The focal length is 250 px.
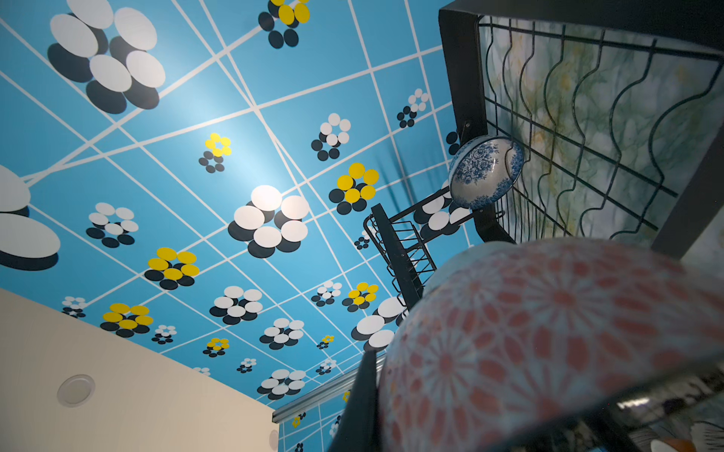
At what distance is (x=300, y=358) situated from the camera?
2.716ft

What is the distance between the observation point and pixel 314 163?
18.84 inches

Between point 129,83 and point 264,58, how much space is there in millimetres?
186

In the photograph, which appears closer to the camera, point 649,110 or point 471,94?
point 649,110

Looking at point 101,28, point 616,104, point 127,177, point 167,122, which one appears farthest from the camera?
point 127,177

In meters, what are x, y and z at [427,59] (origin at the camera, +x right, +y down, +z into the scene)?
(0.087, -0.254, 0.425)

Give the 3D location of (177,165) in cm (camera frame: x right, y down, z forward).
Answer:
(-33.4, -8.9, 42.2)

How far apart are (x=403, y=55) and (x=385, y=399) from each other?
45.8 centimetres

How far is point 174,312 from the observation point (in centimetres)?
60.0

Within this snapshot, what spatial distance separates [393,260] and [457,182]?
0.151 metres

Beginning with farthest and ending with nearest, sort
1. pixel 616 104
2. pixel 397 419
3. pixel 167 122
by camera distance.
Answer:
pixel 167 122, pixel 616 104, pixel 397 419

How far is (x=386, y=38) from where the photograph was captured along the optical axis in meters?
0.395

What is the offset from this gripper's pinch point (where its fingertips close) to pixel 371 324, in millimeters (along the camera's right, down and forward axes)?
(-12, 259, 724)

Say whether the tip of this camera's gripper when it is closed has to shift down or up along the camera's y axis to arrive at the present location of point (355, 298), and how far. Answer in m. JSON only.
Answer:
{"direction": "down", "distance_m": 0.156}

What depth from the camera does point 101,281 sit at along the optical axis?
512 mm

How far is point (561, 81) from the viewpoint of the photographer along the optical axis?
258mm

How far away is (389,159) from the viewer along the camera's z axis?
0.513m

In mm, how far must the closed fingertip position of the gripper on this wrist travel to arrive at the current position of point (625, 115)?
280

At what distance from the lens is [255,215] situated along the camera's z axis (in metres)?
0.509

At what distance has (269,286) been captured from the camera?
62.6 centimetres

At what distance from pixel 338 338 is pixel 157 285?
0.499 metres

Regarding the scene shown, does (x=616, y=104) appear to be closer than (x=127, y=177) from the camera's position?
Yes

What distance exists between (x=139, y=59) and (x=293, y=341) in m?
0.702

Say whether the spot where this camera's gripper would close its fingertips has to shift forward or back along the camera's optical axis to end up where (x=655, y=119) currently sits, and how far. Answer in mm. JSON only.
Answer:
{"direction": "forward", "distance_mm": 102}

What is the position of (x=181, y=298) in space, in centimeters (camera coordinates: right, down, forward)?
(-44.9, 16.5, 58.2)

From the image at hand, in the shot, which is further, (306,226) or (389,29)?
(306,226)

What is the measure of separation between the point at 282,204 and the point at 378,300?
41.1 cm
